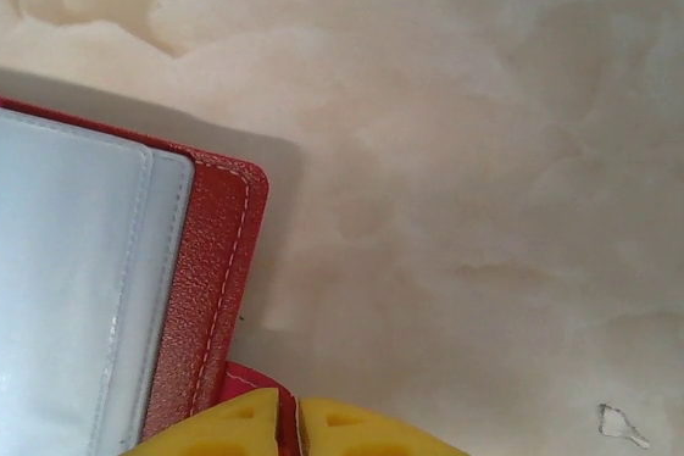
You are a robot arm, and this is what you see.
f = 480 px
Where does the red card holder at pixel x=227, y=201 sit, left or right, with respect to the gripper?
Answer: left
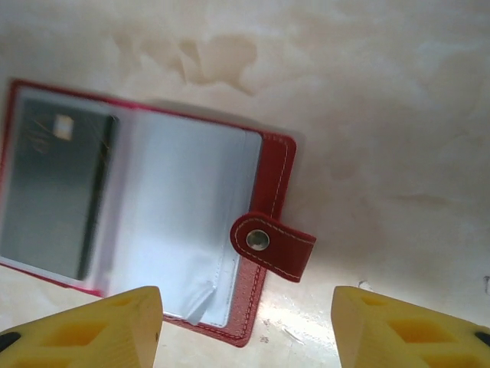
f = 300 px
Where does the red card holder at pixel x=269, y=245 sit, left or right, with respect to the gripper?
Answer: right
